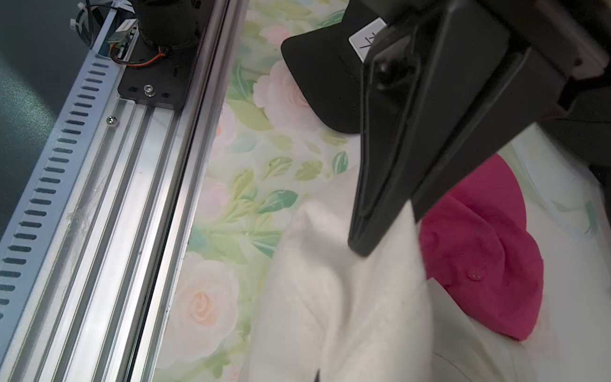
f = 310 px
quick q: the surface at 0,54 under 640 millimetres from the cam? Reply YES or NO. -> YES
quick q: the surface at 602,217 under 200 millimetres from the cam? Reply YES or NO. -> NO
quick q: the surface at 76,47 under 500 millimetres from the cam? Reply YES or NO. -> YES
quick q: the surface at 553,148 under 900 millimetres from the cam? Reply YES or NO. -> YES
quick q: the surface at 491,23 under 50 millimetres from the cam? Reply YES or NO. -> NO
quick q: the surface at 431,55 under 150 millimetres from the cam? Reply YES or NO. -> YES
